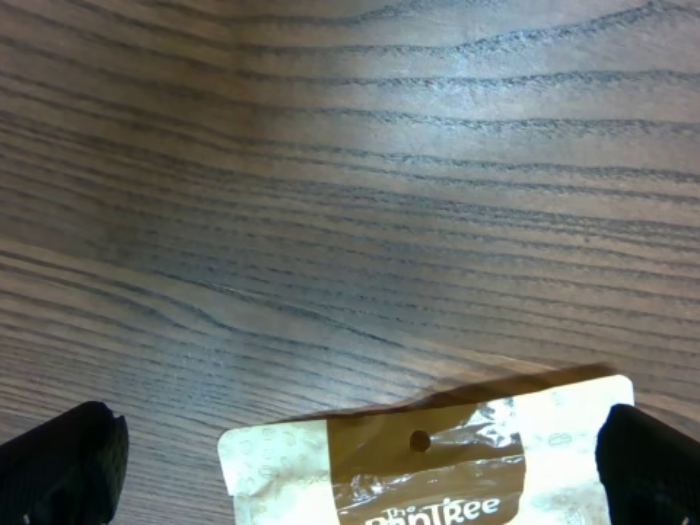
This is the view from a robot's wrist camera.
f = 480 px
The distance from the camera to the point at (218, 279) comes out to 158 mm.
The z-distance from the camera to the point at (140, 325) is 163 mm.
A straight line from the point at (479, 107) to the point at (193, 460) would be 166 mm long.
